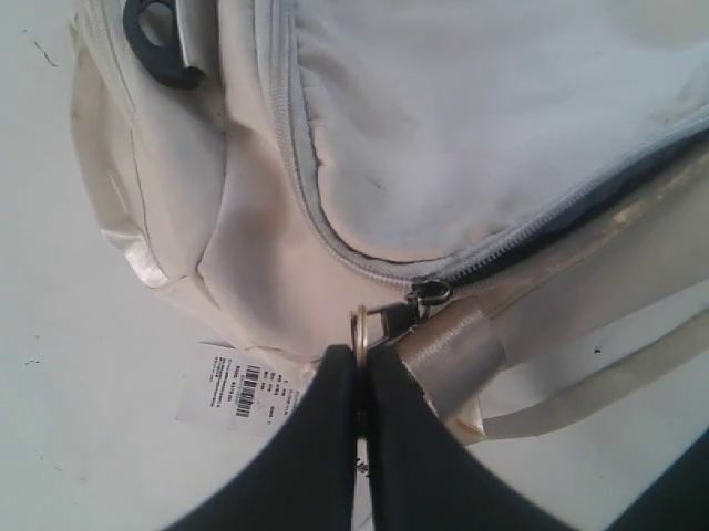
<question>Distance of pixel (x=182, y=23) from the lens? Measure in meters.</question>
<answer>0.243</answer>
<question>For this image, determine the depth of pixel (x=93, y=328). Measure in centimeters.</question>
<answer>35.7</answer>
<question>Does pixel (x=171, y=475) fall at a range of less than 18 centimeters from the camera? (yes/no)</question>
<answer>no</answer>
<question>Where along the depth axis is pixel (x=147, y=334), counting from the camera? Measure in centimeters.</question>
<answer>35.5</answer>
